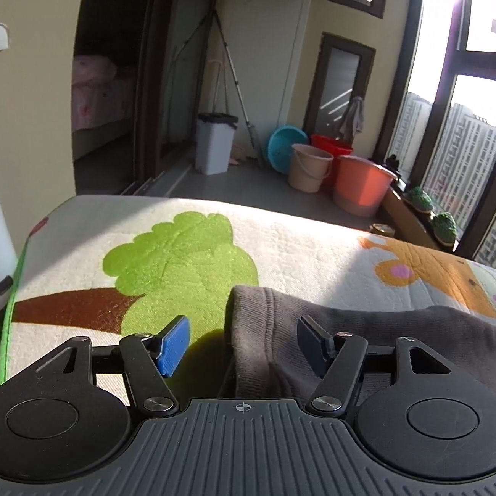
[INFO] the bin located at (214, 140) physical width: 22.9 cm
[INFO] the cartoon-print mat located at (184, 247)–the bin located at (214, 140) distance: 151.2 cm
